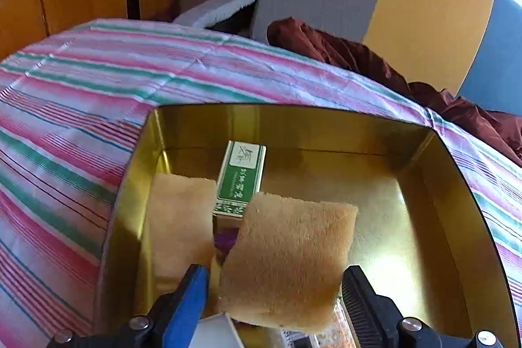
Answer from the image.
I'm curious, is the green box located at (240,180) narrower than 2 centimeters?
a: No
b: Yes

a

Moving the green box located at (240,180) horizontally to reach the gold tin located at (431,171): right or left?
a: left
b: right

b

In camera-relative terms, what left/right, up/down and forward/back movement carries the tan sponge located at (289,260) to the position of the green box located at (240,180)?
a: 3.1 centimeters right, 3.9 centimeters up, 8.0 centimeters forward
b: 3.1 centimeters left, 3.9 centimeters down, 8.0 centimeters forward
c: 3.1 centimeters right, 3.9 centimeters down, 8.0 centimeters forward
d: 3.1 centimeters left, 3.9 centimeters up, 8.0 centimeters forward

d

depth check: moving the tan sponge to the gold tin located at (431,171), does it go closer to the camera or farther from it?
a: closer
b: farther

b

